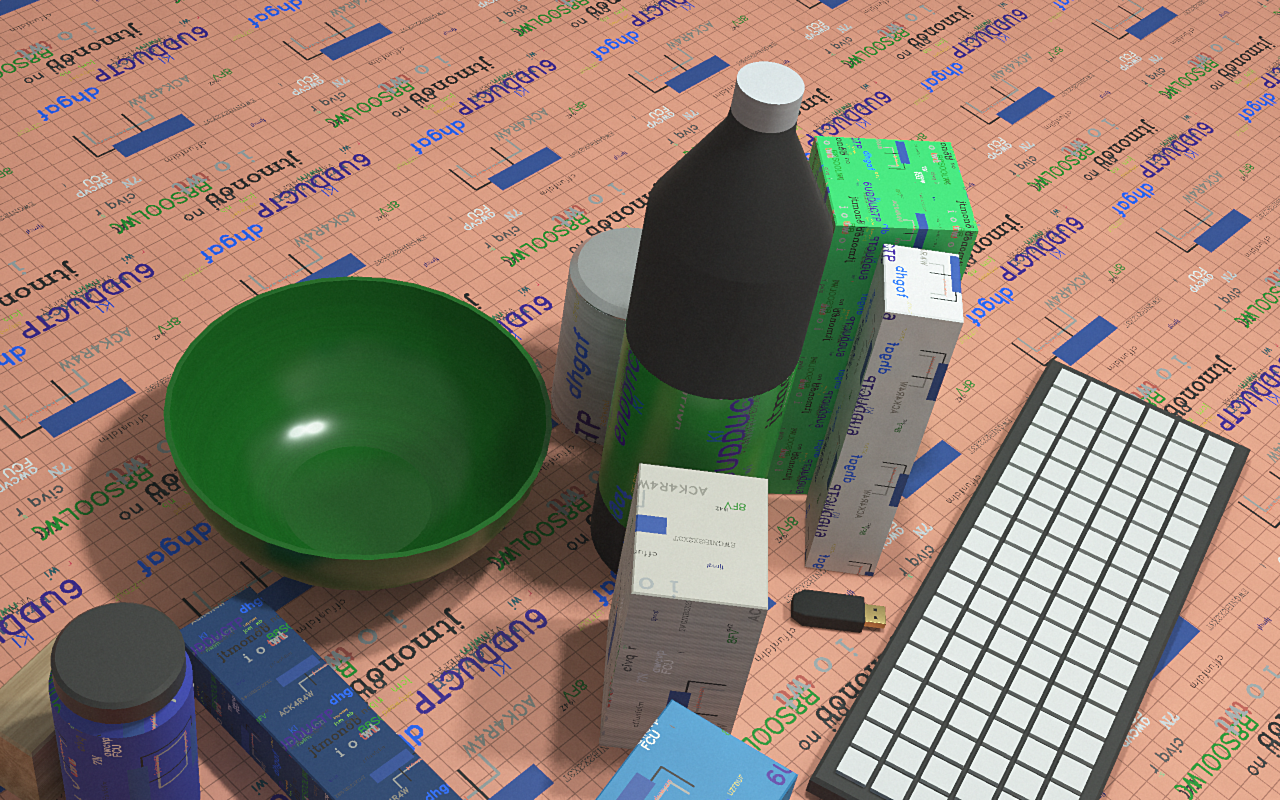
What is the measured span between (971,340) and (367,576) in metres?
0.45

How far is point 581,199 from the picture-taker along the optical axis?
1238mm

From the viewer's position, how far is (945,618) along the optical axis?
101.9 centimetres

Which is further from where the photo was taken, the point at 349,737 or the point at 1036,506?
the point at 1036,506

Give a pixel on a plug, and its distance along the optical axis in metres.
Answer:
(835, 611), 1.020 metres

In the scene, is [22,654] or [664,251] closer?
[664,251]

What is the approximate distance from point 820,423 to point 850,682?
0.467 feet

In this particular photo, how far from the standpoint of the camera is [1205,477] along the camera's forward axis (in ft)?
3.66

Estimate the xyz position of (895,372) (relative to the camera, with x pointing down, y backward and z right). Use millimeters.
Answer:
(-14, -938, 126)

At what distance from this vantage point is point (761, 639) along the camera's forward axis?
101.4 centimetres

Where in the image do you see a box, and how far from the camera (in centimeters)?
(882, 407), 95.6 centimeters

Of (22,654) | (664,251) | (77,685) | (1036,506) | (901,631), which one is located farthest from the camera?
(1036,506)

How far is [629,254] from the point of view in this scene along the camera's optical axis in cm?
104.4

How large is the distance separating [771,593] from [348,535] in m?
0.23

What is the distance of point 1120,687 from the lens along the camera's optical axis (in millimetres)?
1006

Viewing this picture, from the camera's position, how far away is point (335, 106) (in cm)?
127.0

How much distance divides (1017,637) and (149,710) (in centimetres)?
46.0

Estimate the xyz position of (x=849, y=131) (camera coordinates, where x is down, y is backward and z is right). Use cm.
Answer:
(-18.6, -132.5, 14.5)

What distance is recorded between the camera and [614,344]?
3.377 feet
